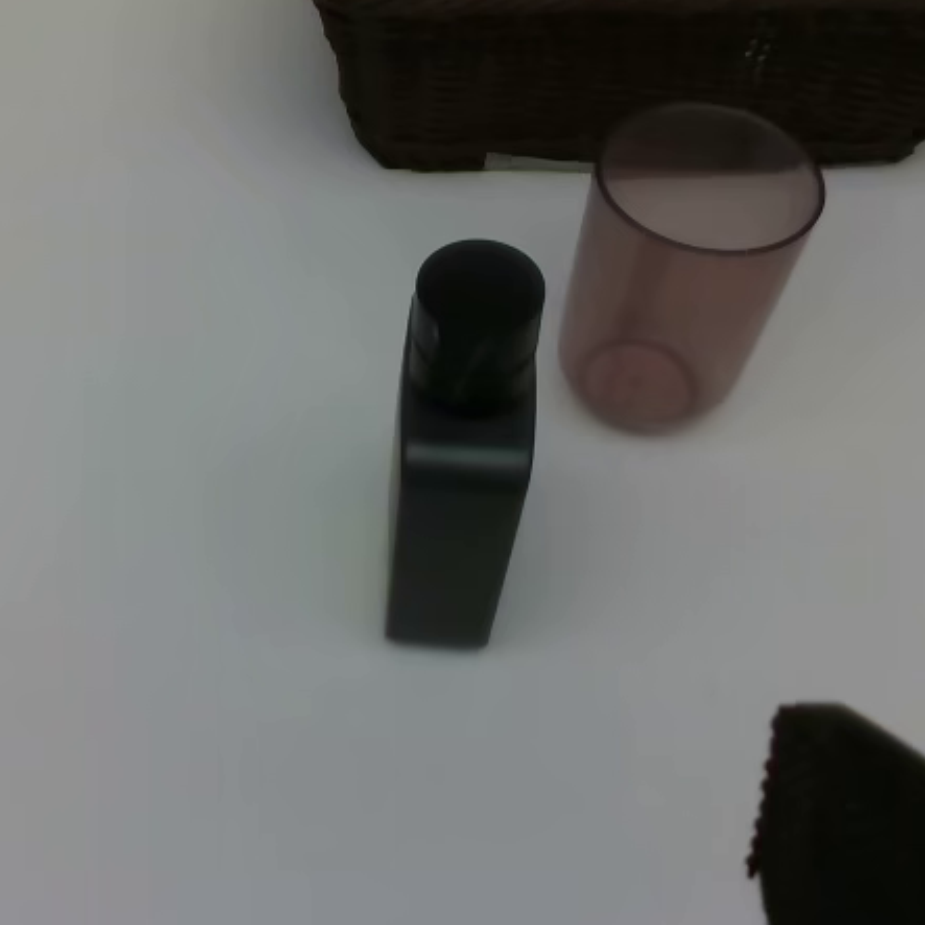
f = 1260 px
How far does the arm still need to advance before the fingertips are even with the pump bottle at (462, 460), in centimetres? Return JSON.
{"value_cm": 18}
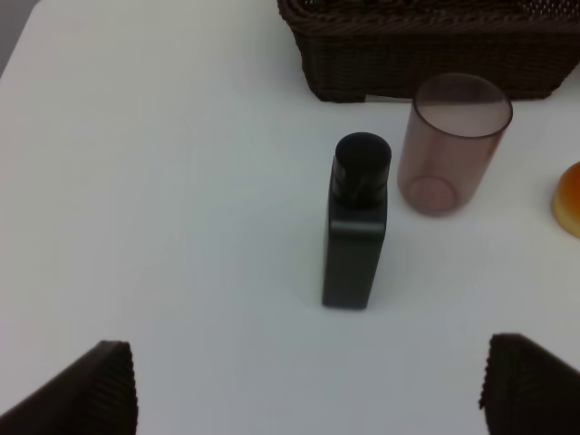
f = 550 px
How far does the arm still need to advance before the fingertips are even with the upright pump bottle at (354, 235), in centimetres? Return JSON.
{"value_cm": 18}
